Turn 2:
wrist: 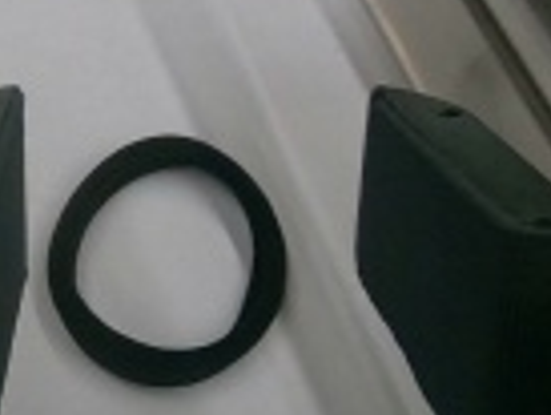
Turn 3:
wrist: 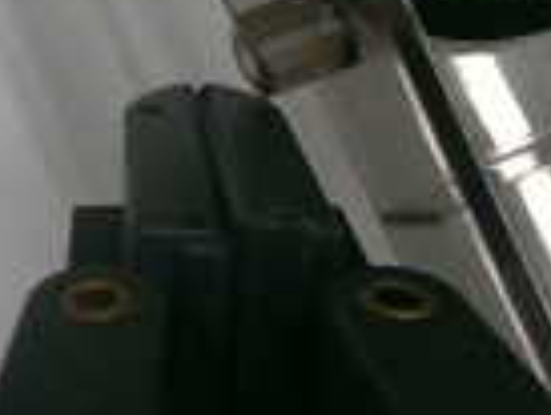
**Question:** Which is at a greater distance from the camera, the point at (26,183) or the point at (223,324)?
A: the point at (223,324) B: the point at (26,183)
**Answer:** B: the point at (26,183)

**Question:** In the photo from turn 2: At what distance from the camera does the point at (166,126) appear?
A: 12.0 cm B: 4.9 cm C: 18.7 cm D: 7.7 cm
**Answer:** C: 18.7 cm

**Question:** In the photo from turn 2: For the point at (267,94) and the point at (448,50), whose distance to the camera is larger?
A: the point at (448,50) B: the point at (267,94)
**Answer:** B: the point at (267,94)

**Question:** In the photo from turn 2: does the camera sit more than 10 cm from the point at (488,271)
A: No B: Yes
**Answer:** A: No

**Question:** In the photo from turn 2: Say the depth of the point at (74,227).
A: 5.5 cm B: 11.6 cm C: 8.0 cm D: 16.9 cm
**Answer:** D: 16.9 cm

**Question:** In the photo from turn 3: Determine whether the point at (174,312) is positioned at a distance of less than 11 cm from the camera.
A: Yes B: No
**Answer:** A: Yes

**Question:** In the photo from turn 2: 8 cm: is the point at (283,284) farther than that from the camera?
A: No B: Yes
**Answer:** B: Yes

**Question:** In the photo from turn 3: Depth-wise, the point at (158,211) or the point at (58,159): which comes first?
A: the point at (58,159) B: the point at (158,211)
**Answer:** B: the point at (158,211)

